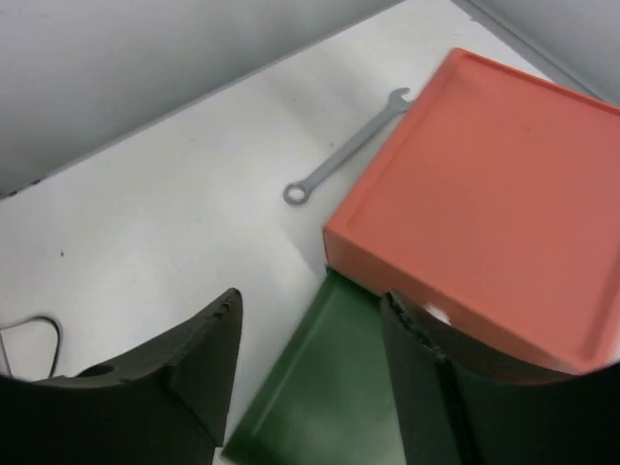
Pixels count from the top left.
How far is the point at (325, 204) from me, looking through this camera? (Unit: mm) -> 429 mm
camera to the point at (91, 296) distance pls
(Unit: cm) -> 40.2 cm
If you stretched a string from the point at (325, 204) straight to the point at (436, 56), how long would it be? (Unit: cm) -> 26.6 cm
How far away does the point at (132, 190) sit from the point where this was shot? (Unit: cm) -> 45.3 cm
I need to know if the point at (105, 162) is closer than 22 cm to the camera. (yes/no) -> No
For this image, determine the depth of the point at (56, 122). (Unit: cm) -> 52.8 cm
